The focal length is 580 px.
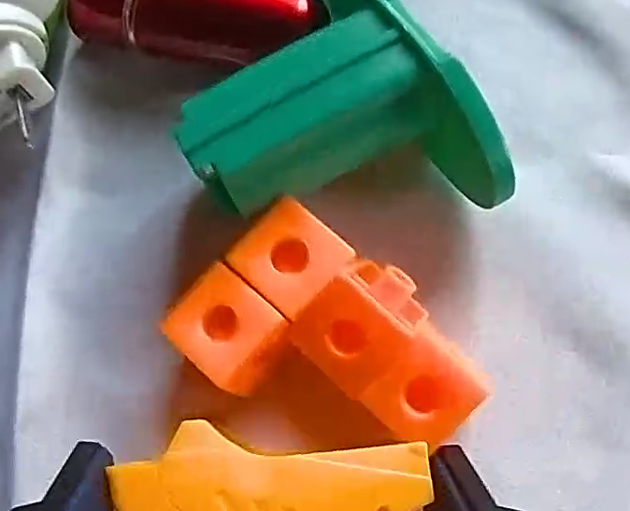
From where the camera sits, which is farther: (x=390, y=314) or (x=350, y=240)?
(x=350, y=240)

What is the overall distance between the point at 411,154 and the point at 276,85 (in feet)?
0.152

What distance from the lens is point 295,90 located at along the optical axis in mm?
116

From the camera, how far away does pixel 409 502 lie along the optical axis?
0.102 m

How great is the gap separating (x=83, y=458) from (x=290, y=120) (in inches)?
3.11

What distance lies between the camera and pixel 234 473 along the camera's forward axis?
4.00 inches

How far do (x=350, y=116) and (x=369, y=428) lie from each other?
70 mm

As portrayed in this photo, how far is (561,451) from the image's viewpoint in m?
0.126

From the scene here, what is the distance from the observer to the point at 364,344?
11.4 centimetres

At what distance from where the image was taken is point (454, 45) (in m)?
0.157

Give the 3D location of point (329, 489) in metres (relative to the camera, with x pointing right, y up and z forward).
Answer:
(0.003, -0.044, 0.102)

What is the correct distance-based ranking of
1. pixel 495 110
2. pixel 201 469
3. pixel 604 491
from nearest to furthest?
pixel 201 469
pixel 604 491
pixel 495 110

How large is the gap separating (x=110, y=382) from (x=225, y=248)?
0.144 feet

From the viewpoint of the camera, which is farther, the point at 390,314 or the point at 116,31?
the point at 116,31

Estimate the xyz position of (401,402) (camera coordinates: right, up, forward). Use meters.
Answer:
(0.018, -0.029, 0.112)

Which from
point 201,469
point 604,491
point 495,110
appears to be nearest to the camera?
point 201,469

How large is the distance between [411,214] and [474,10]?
2.81 inches

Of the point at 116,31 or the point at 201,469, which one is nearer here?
the point at 201,469

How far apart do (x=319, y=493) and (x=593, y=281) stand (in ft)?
0.291

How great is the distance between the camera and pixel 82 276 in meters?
0.140

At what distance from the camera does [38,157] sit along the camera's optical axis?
0.148m

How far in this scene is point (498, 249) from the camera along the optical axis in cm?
14.0

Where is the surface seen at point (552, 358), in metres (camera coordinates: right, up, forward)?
(0.059, -0.024, 0.133)
